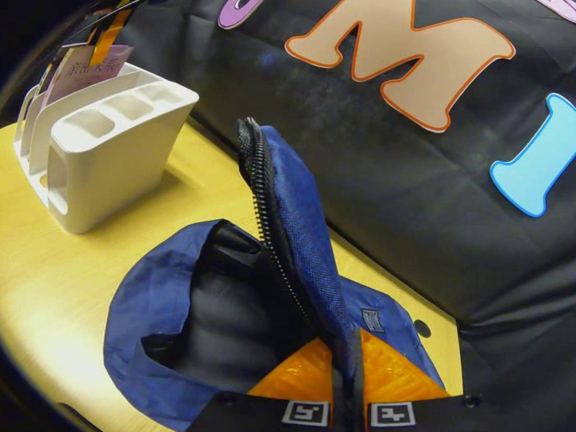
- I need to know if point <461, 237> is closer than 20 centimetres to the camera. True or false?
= False
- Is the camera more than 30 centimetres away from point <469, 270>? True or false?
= True
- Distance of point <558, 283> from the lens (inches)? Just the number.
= 13.0
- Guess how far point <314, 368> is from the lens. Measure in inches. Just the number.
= 3.5
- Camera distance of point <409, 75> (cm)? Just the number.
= 34.2
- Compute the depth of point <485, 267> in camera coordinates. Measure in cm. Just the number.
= 41.9
